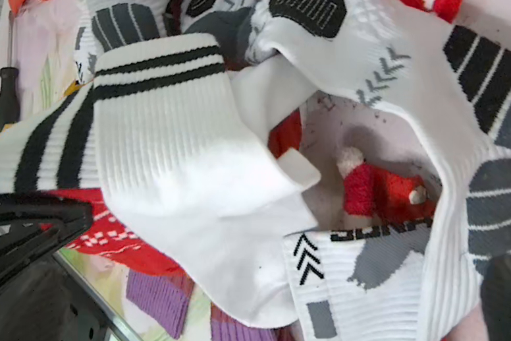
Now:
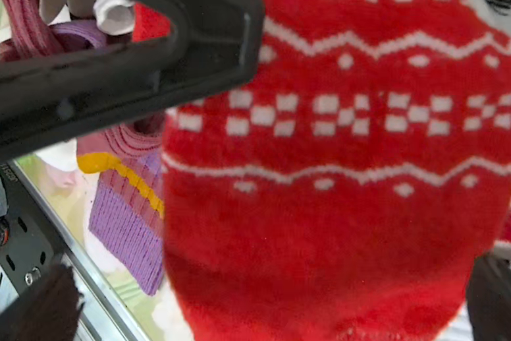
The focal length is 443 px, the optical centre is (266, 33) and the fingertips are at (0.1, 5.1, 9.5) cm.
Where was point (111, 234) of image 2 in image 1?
[143, 296]
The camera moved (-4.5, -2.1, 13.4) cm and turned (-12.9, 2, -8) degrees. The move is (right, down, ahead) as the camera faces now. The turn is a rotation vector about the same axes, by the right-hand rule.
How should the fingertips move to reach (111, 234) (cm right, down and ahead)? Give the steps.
Same point in image 1: (143, 296)
Lens distortion: small, but non-square pixels can throw off triangulation
Depth by eye ≈ 31.5 cm
Right of the camera ≈ -11.0 cm
Down from the camera ≈ 13.3 cm
From the fingertips = (right, down, depth) - fingertips = (-11.0, 13.3, 31.5) - (0.1, 5.1, 9.5) = (-11.1, 8.2, 22.0) cm
Between the fingers? no
